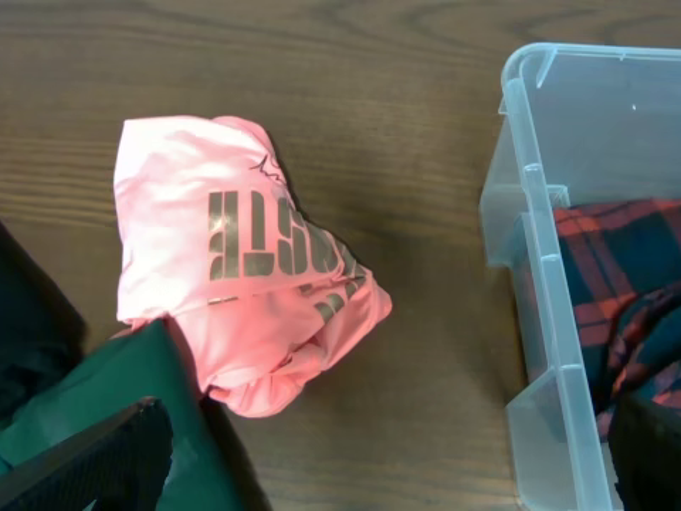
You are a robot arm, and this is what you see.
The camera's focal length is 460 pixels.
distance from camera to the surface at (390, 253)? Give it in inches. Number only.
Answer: 13.9
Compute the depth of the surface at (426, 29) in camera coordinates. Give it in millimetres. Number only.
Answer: 453
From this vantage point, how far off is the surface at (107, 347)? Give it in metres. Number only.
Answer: 0.284
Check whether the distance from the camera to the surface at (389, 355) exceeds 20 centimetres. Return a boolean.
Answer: true
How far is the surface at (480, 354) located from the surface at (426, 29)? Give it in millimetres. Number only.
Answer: 325
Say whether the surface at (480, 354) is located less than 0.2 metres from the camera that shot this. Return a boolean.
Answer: false
